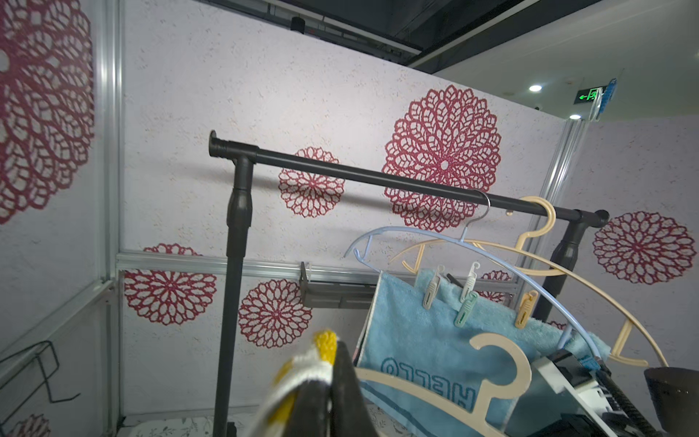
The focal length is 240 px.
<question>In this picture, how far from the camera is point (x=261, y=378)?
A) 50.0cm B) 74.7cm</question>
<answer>B</answer>
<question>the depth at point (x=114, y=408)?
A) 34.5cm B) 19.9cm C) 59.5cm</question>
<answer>C</answer>
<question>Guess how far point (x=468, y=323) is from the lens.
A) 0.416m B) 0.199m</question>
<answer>A</answer>
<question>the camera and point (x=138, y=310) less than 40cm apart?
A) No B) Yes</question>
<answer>A</answer>
